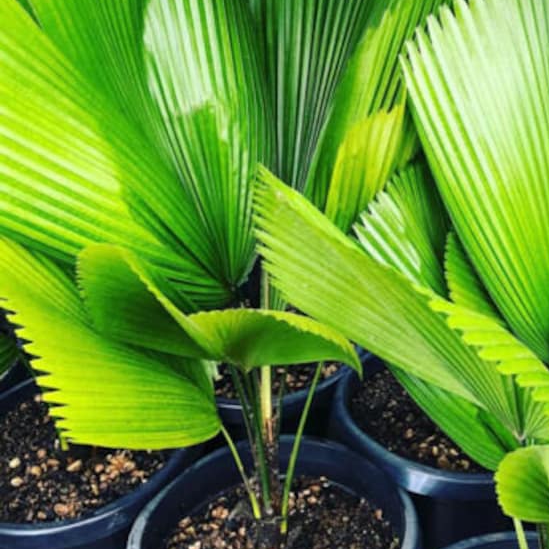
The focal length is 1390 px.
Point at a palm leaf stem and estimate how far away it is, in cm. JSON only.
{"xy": [295, 450], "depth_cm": 87.3}
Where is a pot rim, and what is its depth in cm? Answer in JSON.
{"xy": [496, 543], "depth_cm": 88.6}
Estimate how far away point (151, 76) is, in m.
0.768
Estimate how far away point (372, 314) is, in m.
0.644
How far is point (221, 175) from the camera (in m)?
0.769
